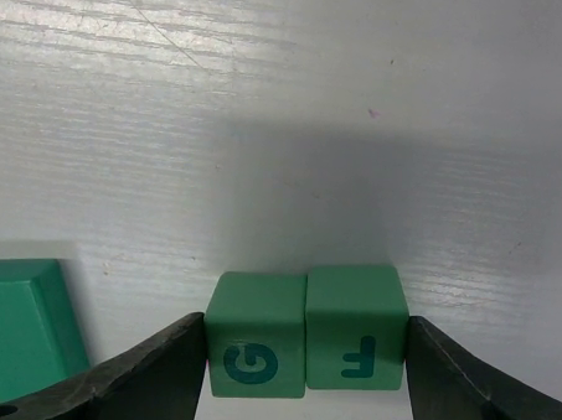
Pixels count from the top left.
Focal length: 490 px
What lateral offset separates the long green block seen at (13, 301) from the gripper's fingertips? 9.3 cm to the left or so.
side-to-side offset of the notched green block seen at (357, 314) from fingertips I'd say 1.6 cm to the right.
what depth is the long green block seen at (13, 301) at Its depth is about 15.4 cm.
